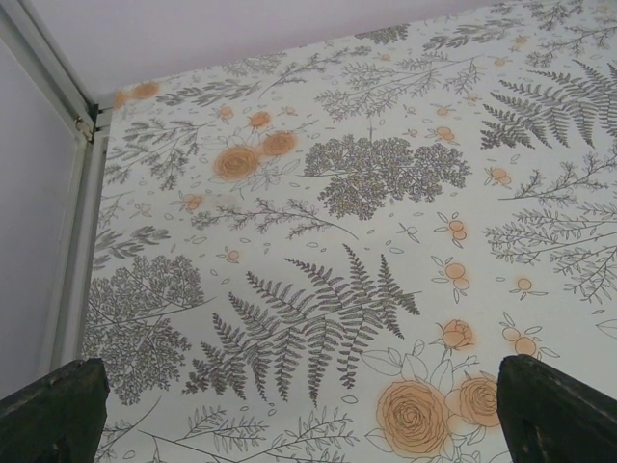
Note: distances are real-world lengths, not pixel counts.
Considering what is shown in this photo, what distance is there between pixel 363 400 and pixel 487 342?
0.269ft

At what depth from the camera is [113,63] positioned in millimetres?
434

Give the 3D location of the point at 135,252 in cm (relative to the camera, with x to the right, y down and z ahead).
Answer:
(-13.4, 1.6, 31.7)

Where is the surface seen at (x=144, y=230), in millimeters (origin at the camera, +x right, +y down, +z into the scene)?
(-132, -1, 328)

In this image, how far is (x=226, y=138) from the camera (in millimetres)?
378

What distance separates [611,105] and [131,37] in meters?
0.447

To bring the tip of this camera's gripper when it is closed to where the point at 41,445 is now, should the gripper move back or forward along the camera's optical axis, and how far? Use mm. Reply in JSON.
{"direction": "back", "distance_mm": 25}

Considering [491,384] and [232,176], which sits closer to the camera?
[491,384]

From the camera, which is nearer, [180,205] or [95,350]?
[95,350]

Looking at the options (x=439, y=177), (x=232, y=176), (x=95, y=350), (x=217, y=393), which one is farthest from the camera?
(x=232, y=176)

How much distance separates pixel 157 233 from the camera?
32.4cm

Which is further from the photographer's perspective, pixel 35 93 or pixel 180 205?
pixel 35 93

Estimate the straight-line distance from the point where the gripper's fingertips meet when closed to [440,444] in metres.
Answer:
0.170

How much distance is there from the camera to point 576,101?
1.173 feet

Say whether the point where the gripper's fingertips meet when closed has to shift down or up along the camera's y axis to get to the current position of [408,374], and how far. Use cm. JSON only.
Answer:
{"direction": "down", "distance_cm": 5.0}

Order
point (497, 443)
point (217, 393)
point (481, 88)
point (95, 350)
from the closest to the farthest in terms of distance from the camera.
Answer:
point (497, 443) → point (217, 393) → point (95, 350) → point (481, 88)

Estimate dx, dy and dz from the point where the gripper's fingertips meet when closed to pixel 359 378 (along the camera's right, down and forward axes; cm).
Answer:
(3.2, 5.3, 15.4)

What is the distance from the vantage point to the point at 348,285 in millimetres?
284

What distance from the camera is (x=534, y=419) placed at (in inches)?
3.28

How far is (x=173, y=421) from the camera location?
0.245m

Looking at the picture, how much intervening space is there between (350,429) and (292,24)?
39.1 centimetres

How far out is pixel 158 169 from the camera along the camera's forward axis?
36.4 cm

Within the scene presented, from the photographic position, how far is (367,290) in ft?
0.920

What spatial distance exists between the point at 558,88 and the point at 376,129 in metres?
0.163

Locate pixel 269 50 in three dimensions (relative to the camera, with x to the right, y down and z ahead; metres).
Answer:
(-0.044, -0.200, 0.459)

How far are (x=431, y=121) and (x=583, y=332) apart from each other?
0.199 meters

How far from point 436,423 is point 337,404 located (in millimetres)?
55
